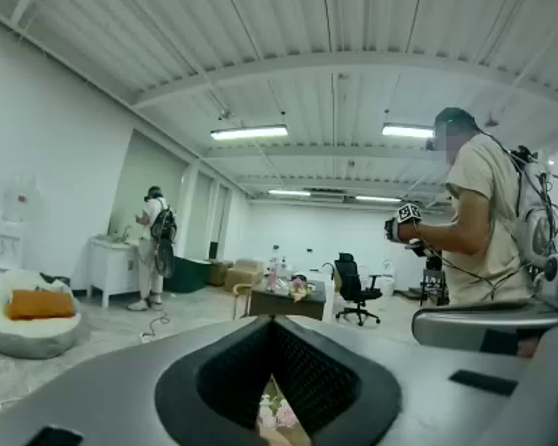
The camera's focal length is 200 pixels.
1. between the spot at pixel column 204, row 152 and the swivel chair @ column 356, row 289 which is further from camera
The spot at pixel column 204, row 152, by depth.
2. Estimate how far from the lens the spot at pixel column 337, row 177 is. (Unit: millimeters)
Estimated at 4795mm.
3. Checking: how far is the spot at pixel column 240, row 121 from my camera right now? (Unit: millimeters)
Around 2640mm.
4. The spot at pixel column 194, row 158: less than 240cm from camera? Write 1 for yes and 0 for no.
0
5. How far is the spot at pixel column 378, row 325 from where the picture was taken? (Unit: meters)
Maybe 2.833m.
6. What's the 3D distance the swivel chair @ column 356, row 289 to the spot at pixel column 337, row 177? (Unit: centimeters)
I'd say 271.9cm.
